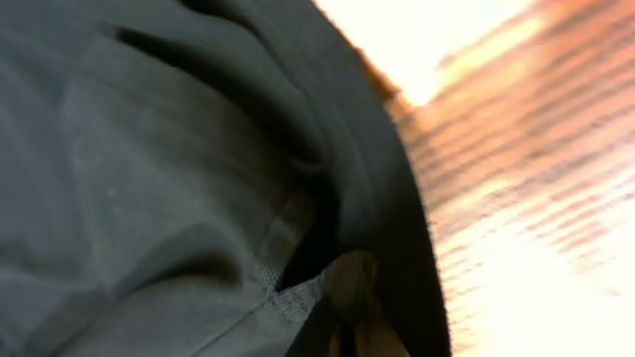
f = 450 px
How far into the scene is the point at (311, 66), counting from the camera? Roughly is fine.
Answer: 6 inches
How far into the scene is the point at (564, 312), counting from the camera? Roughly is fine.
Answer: 6 inches
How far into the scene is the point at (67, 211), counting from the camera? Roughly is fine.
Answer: 9 inches
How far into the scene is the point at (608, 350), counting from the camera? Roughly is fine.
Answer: 6 inches
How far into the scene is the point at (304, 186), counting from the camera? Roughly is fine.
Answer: 7 inches
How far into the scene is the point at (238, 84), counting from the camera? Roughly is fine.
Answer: 7 inches
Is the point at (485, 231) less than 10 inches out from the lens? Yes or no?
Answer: yes
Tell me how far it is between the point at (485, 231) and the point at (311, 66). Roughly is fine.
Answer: 3 inches
